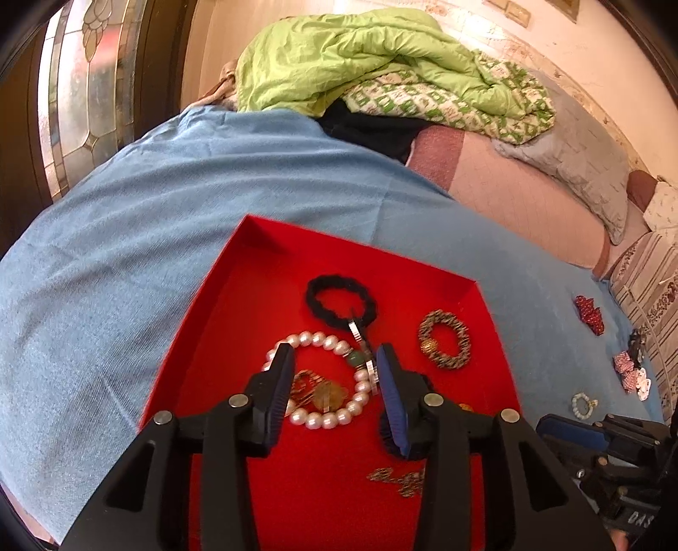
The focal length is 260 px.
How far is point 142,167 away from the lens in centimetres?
26.5

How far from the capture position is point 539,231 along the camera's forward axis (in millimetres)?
551

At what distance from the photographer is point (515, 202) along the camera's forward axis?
532 mm

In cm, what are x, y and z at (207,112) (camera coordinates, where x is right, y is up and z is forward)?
(-28.2, 37.3, 42.8)

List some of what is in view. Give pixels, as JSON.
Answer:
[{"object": "pearl bracelet", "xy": [335, 418]}, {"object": "chain", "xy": [404, 480]}, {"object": "patterned ring", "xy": [445, 344]}]

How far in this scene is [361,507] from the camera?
0.108m

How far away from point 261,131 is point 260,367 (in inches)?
19.31

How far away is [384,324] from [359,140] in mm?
499

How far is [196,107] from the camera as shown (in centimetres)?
45.1

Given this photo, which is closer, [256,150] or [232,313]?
[232,313]

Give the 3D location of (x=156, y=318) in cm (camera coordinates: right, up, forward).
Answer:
(-12.9, -2.5, 15.3)

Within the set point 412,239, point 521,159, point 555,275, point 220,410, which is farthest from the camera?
point 521,159

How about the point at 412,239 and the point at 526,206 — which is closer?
the point at 412,239

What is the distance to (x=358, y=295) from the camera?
8.85 inches

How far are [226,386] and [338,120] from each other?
0.601 m

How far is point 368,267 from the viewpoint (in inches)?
9.40

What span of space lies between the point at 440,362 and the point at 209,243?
224 millimetres

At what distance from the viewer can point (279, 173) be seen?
1.128 feet
